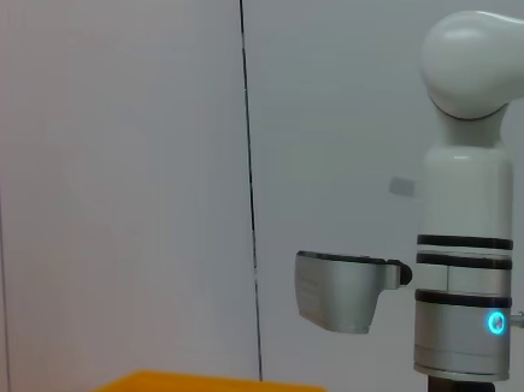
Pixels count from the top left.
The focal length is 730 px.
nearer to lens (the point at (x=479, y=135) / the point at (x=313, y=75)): point at (x=479, y=135)
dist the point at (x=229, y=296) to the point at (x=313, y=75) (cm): 29.3
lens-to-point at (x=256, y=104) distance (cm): 93.7
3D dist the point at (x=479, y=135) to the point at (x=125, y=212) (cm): 36.7
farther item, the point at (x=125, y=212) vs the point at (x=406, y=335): point at (x=406, y=335)
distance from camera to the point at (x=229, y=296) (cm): 90.2
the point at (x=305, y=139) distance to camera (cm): 91.7
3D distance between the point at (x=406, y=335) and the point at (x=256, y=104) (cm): 34.2
